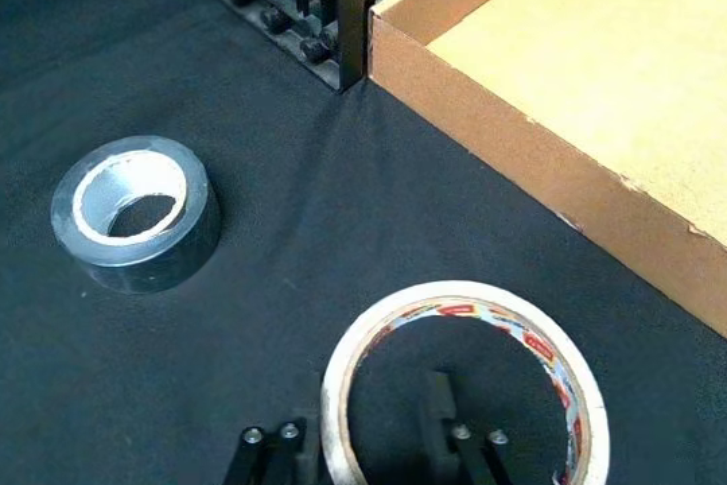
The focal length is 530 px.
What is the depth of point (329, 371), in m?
0.181
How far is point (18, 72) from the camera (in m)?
0.270
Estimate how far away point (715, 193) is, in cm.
22.4
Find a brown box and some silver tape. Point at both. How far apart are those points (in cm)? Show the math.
Brown box: at (567, 51), depth ≈ 26.9 cm
Silver tape: at (150, 264), depth ≈ 18.7 cm
Difference in the image plane ≈ 20.9 cm
Depth difference = 26.9 − 18.7 = 8.2 cm
Straight-line distance = √(difference in the image plane² + depth difference²) = √(20.9² + 8.2²) = 22.5 cm
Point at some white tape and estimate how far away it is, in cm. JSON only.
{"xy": [510, 314], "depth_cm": 18.9}
